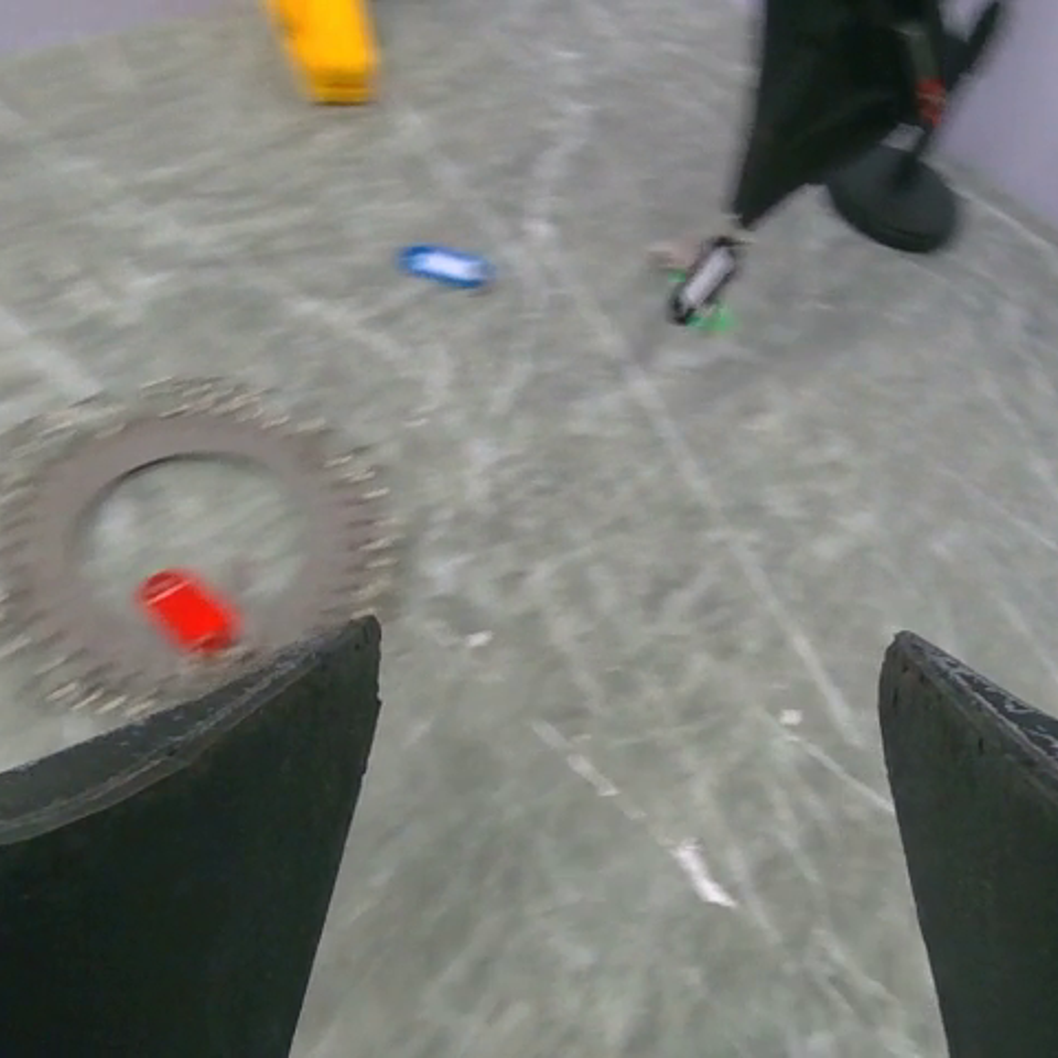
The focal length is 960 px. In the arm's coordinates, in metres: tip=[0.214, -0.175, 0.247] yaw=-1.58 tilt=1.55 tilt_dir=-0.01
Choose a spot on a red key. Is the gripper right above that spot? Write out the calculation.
Red key: at (190, 611)
Going straight down, the gripper lands at: (471, 989)
Error right in the picture ~ -0.128 m
Error up in the picture ~ 0.125 m
Picture right, in the arm's axes = (cos(yaw), sin(yaw)) = (cos(-1.58), sin(-1.58)) = (-0.009, -1.000)
Picture up, in the arm's axes = (-sin(yaw), cos(yaw)) = (1.000, -0.009)
Move = error right * picture right + error up * picture up = -0.128 * (-0.009, -1.000) + 0.125 * (1.000, -0.009) = (0.126, 0.127) m
Target = tip + move = (0.214, -0.175) + (0.126, 0.127) = (0.340, -0.048) m
Distance to move = sqrt(0.126**2 + 0.127**2) = 0.179 m
Lined up (within 0.02 m)? 0.179 >= 0.02, so no
